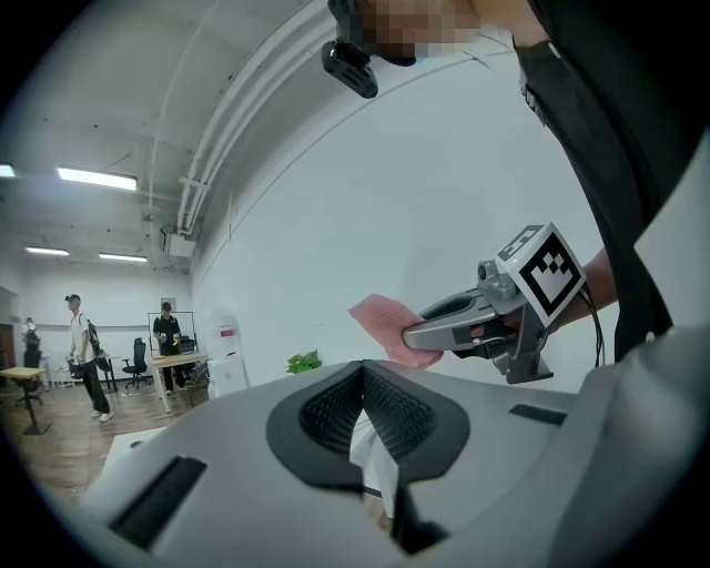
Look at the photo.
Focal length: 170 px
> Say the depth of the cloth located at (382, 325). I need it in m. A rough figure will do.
about 0.19 metres
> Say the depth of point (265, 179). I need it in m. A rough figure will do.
about 1.22 metres
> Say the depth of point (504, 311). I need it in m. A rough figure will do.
about 0.12 metres
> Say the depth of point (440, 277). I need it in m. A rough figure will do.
about 0.52 metres
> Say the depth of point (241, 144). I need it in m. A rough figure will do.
about 1.62 metres
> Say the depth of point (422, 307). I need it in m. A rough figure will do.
about 0.55 metres
